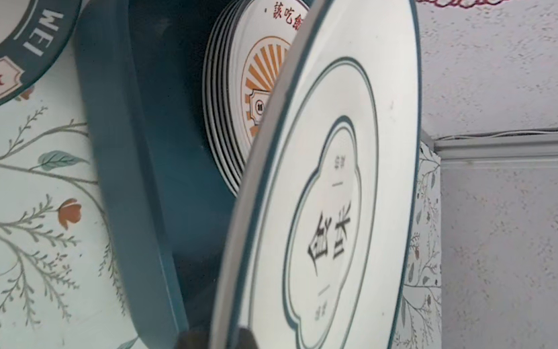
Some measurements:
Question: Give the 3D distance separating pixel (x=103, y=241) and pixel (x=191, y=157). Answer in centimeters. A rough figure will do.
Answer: about 9 cm

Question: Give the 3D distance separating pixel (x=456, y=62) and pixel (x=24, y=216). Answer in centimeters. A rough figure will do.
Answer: about 56 cm

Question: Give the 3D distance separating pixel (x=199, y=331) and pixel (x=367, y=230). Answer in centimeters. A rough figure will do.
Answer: about 13 cm

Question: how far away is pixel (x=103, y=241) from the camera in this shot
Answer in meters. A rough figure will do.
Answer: about 0.27 m

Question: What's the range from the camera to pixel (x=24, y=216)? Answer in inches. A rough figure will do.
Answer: about 9 in

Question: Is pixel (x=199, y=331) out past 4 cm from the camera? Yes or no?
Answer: yes

